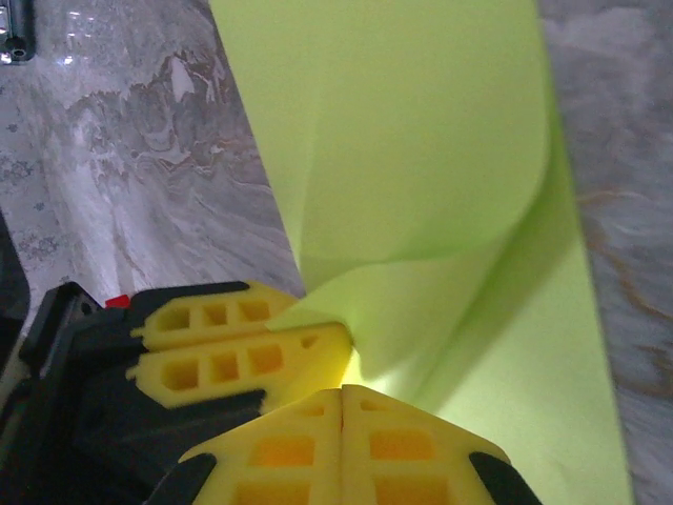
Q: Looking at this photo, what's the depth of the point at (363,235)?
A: 12.1cm
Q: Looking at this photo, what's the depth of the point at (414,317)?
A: 11.3cm
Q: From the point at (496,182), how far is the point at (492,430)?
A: 6.5cm
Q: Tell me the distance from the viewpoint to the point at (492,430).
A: 10.6cm
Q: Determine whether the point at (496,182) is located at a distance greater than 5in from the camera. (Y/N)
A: N
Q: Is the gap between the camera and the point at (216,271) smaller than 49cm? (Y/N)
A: Y
